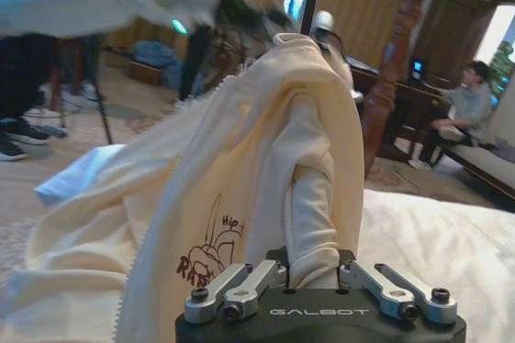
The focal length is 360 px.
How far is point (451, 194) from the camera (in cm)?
337.2
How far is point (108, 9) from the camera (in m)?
0.537
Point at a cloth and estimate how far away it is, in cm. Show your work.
Position in the image: (472, 104)
Edges: (462, 86), (488, 128)
Size in pixels = √((488 − 462)² + (128 − 86)²) = 49 px
Actual size ≈ 51.6 cm
Depth = focal length × actual size / size in pixels = 360 × 51.6 / 49 = 379.1 cm
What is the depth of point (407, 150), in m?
4.118
